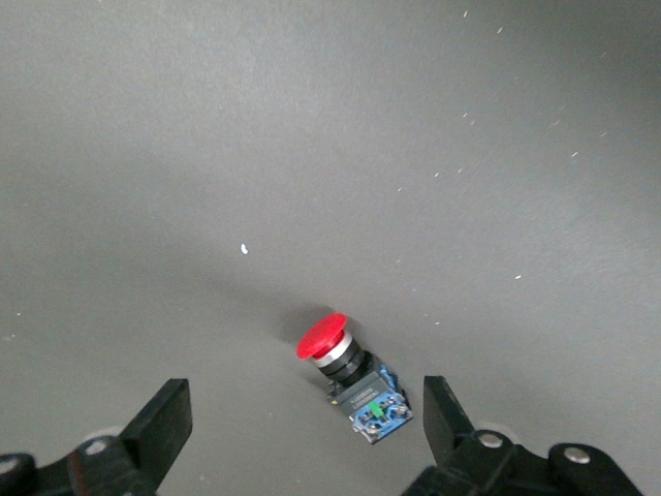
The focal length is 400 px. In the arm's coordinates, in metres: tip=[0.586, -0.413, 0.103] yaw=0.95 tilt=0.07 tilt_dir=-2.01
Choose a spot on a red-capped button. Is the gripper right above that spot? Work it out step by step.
Red-capped button: pixel (324, 336)
Spot straight below the gripper: (325, 344)
Error right in the picture ≈ -0.001 m
Error up in the picture ≈ 0.004 m
Picture right, in the arm's axes = (cos(yaw), sin(yaw)) = (cos(0.95), sin(0.95)) = (0.582, 0.813)
Picture up, in the arm's axes = (-sin(yaw), cos(yaw)) = (-0.813, 0.582)
Move = error right × picture right + error up × picture up = -0.001 × (0.582, 0.813) + 0.004 × (-0.813, 0.582) = (-0.004, 0.002) m
Target = tip + move = (0.586, -0.413) + (-0.004, 0.002) = (0.582, -0.411) m
Length of the move = √((-0.004)² + 0.002²) = 0.004 m
Lined up (within 0.02 m)? 0.004 < 0.02, so yes
